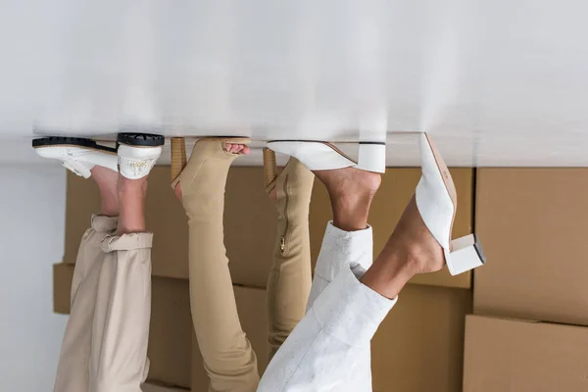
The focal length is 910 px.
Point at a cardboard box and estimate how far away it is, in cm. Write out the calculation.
Pixel: (392, 213)
Opposite edges: (312, 209), (472, 220)
Span in the image = √((472 − 312)² + (220 − 209)²) = 160 px
True span ≈ 39.0 cm
Depth = focal length × true span / span in the image = 910 × 39.0 / 160 = 221.8 cm
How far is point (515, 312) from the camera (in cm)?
207.1
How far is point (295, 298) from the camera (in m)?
1.890
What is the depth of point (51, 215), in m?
2.825
